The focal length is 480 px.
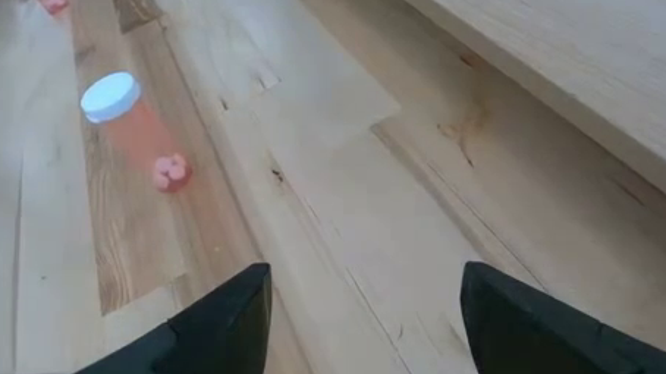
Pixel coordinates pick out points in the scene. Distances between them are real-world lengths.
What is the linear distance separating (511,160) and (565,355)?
15.6 centimetres

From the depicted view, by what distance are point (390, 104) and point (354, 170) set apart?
47 millimetres

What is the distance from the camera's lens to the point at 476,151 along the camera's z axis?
22.0 centimetres

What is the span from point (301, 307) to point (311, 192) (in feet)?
0.197

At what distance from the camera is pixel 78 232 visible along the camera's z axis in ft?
0.844

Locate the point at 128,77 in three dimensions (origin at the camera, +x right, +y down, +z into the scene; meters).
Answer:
(-0.097, -0.052, 0.224)

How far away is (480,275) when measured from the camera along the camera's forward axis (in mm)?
97

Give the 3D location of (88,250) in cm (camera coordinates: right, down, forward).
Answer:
(-12.8, 3.3, 24.6)

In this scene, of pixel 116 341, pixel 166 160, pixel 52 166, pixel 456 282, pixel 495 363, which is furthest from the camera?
pixel 52 166

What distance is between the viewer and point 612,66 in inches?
6.64

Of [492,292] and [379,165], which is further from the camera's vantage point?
[379,165]

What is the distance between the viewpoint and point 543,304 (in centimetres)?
8.2

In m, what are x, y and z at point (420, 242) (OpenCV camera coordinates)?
(0.036, 0.023, 0.197)

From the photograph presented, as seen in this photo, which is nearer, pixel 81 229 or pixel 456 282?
pixel 456 282

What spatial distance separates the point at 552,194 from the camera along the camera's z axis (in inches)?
7.70

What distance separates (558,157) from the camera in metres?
0.206

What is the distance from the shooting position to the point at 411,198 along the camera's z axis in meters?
0.212

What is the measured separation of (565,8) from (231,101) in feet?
0.616

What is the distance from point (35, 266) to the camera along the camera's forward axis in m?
0.249

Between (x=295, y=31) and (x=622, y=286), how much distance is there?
0.819 ft

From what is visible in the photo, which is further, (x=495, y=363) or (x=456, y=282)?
(x=456, y=282)

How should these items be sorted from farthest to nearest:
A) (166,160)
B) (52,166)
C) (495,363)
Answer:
(52,166)
(166,160)
(495,363)

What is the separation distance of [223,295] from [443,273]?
11.9cm
